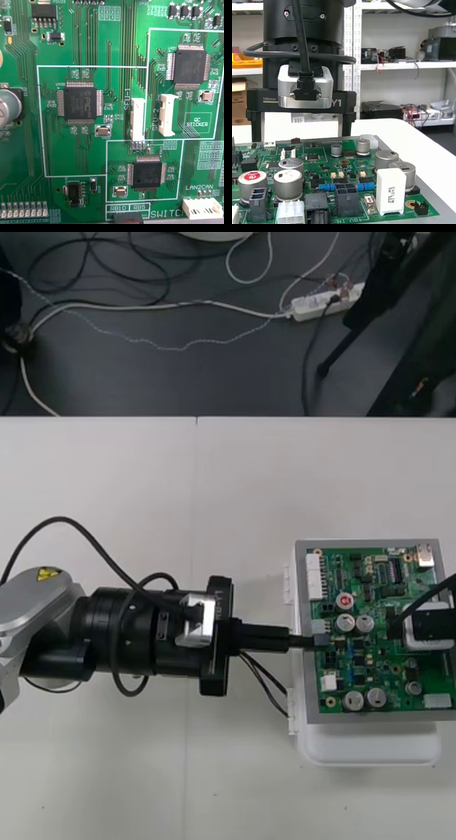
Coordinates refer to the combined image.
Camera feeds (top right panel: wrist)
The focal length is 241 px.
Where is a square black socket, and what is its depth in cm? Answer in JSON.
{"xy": [346, 198], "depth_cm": 14.4}
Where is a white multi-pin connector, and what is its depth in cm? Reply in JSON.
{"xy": [291, 215], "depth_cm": 13.4}
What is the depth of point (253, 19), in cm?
241.9
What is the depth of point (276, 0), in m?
0.248
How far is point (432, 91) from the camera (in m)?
2.871
